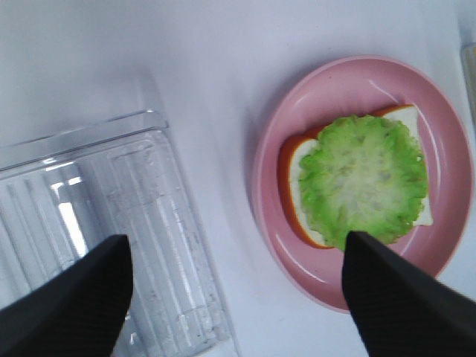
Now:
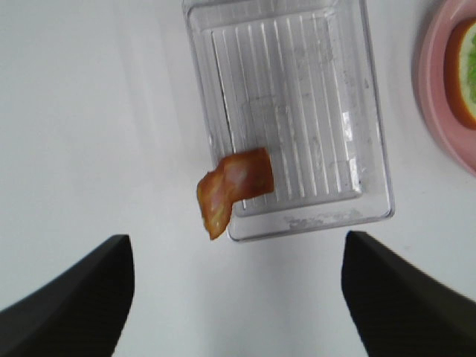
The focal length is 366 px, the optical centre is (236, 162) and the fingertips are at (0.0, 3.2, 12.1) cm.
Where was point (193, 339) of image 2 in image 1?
out of view
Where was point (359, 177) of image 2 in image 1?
[212, 323]
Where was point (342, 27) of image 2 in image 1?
[163, 159]
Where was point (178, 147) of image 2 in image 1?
out of view
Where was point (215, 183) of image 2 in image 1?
out of view
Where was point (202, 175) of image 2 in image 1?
out of view
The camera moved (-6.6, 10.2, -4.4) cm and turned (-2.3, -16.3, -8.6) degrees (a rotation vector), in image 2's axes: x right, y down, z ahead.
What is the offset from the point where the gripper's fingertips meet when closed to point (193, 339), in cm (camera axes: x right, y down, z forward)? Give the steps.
In image 1: out of view, so can't triangulate
Depth: about 34.6 cm
Right of the camera = (x - centre x) * depth / focal length = (193 - 236) * 34.6 / 366 = -4.1 cm
Down from the camera = (y - centre y) * depth / focal length = (339 - 162) * 34.6 / 366 = 16.7 cm
From the fingertips = (right, down, depth) - fingertips = (-4.1, 16.7, 34.6) - (0.0, 3.2, 12.1) = (-4.1, 13.5, 22.5) cm
Between the fingers? no
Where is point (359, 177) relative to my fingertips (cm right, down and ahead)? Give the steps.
In image 1: (212, 323)
Lens distortion: small
With the camera's turn undone = (212, 323) rotated by (2.3, 16.3, 8.6) degrees = (294, 310)
Parallax in y = 310 - 177 = 133 px
Pixels from centre = 310 - 162 = 148 px
Depth = (focal length * move down - pixels from centre * move ahead) / parallax = (366 * 10.2 - 148 * (-4.4)) / 133 = (3733.2 - (-651.2)) / 133 = 4384.4 / 133 = 33.0 cm
Right of the camera = (x - centre x) * depth / focal length = (359 - 236) * 33.0 / 366 = 11.1 cm
Down from the camera = (y - centre y) * depth / focal length = (177 - 162) * 33.0 / 366 = 1.4 cm
From the fingertips = (right, down, depth) - fingertips = (11.1, 1.4, 33.0) - (0.0, 3.2, 12.1) = (11.1, -1.8, 20.9) cm
Between the fingers? no
